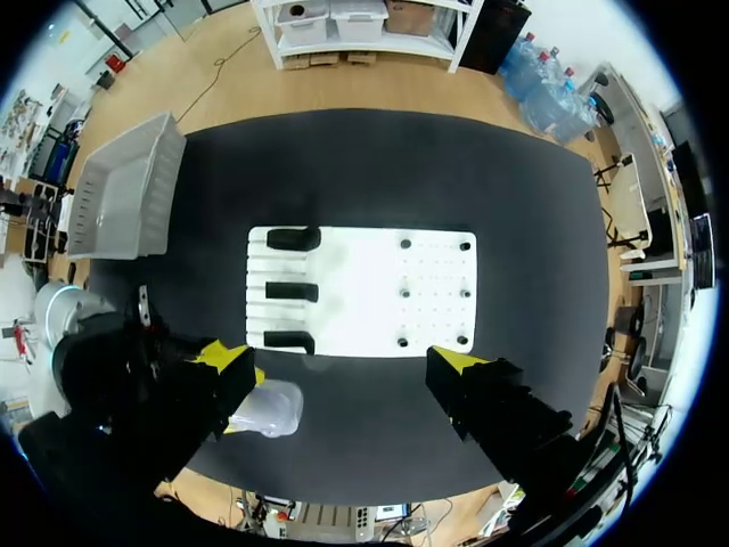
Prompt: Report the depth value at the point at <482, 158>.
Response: around 30.0 cm

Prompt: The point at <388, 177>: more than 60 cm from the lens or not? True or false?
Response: false

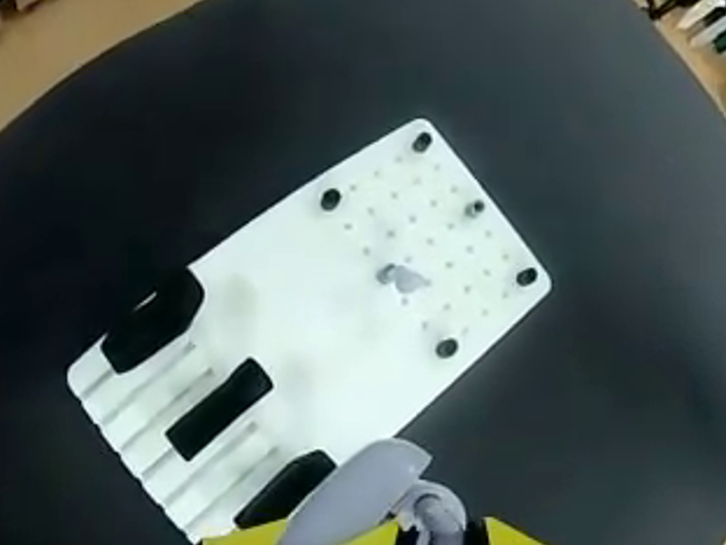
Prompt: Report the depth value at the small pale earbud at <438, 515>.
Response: around 10.4 cm

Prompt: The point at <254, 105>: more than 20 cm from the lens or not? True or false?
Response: true

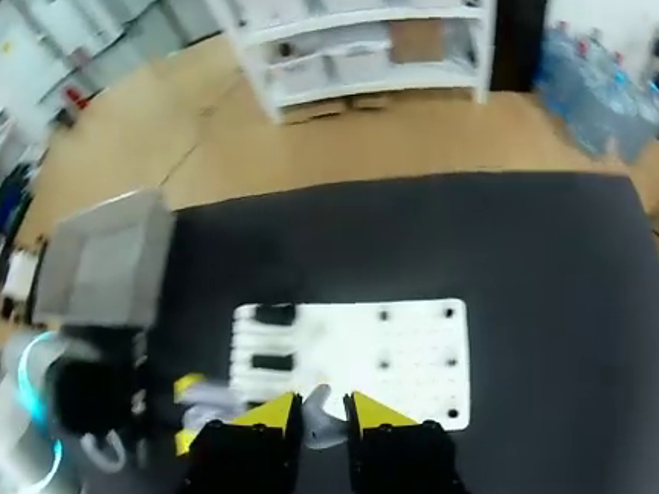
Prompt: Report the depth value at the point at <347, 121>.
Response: around 164.2 cm

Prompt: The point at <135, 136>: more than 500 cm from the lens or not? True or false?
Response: false

